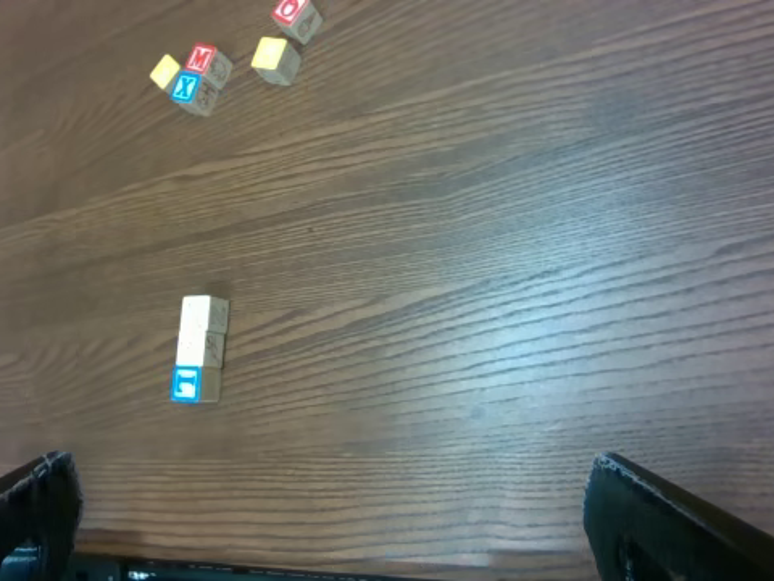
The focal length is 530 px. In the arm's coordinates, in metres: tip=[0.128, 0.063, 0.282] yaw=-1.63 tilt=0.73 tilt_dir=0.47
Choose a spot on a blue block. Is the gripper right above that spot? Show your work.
Blue block: at (184, 372)
Where the gripper would land: (508, 413)
Error right in the picture ≈ -0.262 m
Error up in the picture ≈ 0.030 m
Picture right, in the arm's axes = (cos(yaw), sin(yaw)) = (cos(-1.63), sin(-1.63)) = (-0.059, -0.998)
Picture up, in the arm's axes = (-sin(yaw), cos(yaw)) = (0.998, -0.059)
Move = error right × picture right + error up × picture up = -0.262 × (-0.059, -0.998) + 0.030 × (0.998, -0.059) = (0.045, 0.260) m
Target = tip + move = (0.128, 0.063) + (0.045, 0.260) = (0.173, 0.323) m
Distance to move = √(0.045² + 0.260²) = 0.264 m
Lined up (within 0.02 m)? 0.264 ≥ 0.02, so no
